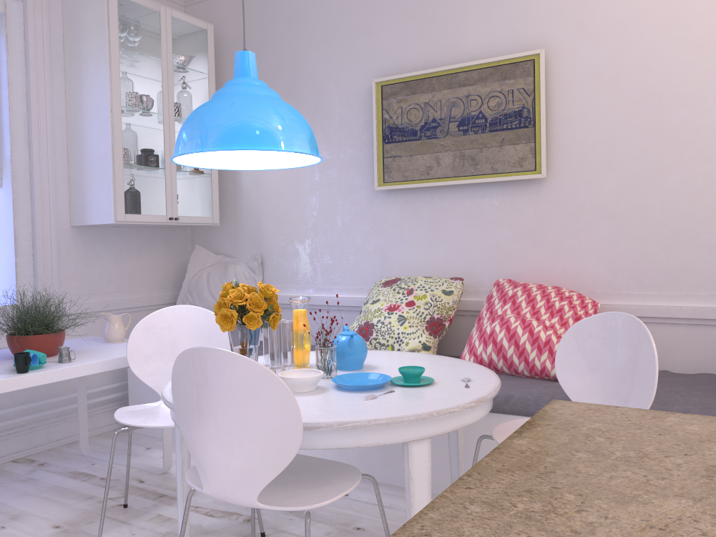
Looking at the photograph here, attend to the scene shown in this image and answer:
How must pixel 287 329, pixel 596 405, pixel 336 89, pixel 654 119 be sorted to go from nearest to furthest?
pixel 596 405 < pixel 287 329 < pixel 654 119 < pixel 336 89

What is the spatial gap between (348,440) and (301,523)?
101cm

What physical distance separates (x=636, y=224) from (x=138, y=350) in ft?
7.59

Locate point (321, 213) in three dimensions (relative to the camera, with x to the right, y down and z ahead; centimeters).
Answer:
(-22, -34, 391)

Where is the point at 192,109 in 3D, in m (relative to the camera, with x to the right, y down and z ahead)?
(-1.04, -1.00, 3.98)

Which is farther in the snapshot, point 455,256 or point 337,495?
point 455,256

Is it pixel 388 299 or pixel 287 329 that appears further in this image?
pixel 388 299

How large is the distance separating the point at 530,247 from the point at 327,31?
1.80m

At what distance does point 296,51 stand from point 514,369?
7.84 feet

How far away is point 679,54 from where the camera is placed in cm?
285

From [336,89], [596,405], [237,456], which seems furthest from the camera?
[336,89]

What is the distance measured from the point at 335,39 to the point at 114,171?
1.50 meters

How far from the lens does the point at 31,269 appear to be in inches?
139

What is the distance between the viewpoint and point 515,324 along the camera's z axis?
2.83 metres

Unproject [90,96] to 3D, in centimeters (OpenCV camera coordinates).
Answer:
(-150, -96, 355)

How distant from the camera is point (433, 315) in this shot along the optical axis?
318cm

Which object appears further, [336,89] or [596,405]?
[336,89]

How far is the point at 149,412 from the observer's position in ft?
8.38

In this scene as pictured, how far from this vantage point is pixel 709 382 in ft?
8.69

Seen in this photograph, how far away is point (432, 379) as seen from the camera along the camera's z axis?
2078 millimetres

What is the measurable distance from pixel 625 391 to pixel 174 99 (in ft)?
9.93

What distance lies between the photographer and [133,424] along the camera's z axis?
2334mm

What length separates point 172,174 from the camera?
3.83 meters
